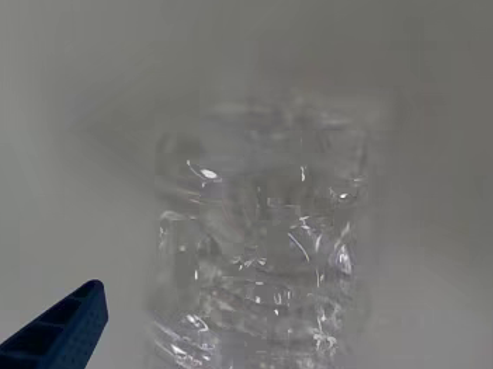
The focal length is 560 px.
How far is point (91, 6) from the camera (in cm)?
18.5
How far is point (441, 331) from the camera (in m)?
0.180
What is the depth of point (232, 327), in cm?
19.1
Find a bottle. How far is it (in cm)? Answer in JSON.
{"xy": [254, 309], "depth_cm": 18.9}
